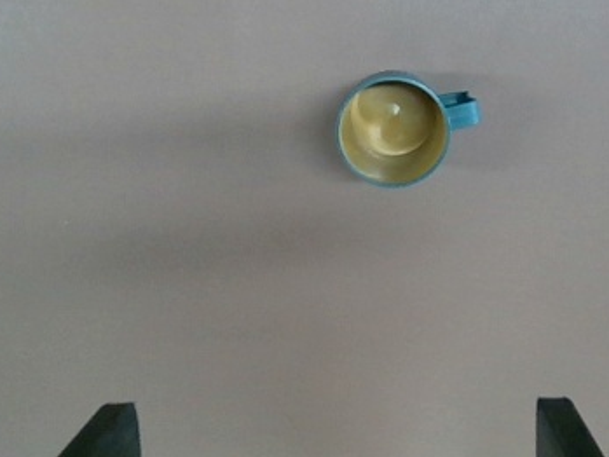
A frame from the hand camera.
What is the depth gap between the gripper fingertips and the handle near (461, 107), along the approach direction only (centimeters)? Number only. 37.7
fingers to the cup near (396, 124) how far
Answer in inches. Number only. 16.7
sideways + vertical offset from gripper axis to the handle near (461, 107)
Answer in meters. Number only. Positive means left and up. (-0.076, 0.063)
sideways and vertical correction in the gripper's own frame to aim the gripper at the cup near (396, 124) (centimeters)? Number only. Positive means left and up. (-2.7, 4.7)
